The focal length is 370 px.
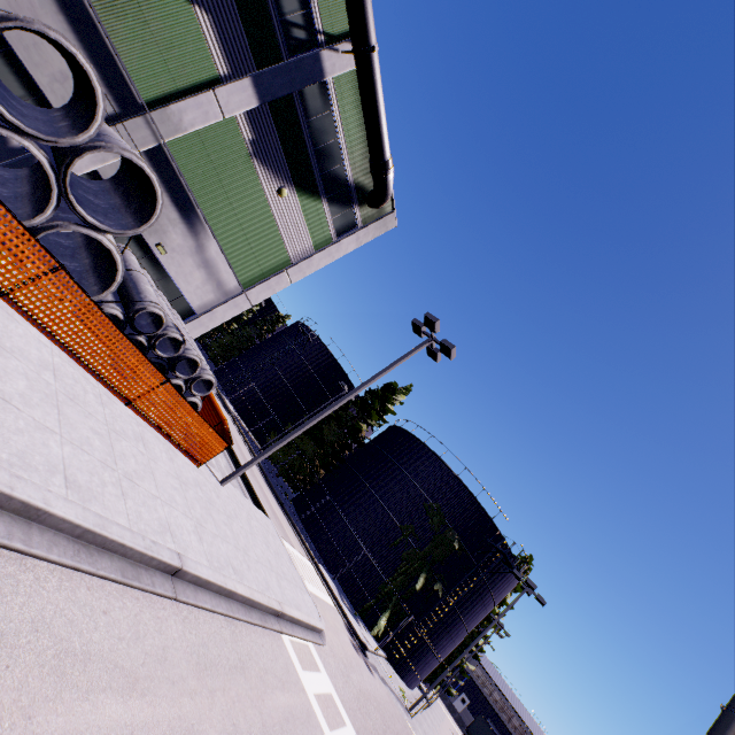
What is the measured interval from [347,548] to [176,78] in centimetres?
2861

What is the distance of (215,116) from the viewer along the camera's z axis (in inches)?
559

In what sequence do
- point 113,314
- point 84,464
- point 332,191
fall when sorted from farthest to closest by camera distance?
point 332,191
point 113,314
point 84,464

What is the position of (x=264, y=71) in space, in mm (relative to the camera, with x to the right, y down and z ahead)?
(-4007, -11530, 14328)

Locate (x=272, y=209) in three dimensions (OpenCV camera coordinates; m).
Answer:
(-4.56, -7.59, 17.67)

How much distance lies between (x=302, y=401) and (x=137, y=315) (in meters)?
30.4

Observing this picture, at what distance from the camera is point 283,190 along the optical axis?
56.3ft

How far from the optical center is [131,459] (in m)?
7.26

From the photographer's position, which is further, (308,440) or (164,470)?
(308,440)

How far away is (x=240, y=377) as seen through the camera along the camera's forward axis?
41156 millimetres

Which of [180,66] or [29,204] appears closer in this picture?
[29,204]

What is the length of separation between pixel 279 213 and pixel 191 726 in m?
18.1

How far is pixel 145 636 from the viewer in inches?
194

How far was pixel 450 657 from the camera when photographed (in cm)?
3612

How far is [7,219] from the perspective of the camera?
594 cm

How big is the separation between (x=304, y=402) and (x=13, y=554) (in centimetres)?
3729

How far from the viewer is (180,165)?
14.6m

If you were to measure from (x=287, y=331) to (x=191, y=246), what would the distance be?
98.2ft

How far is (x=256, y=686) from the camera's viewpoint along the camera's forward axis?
6883mm

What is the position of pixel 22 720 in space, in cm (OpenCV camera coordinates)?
(-281, 288, 299)

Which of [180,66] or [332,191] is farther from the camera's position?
[332,191]

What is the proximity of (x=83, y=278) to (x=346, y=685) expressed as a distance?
15491 millimetres

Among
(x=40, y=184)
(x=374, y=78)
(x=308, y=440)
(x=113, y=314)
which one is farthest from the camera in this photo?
(x=308, y=440)
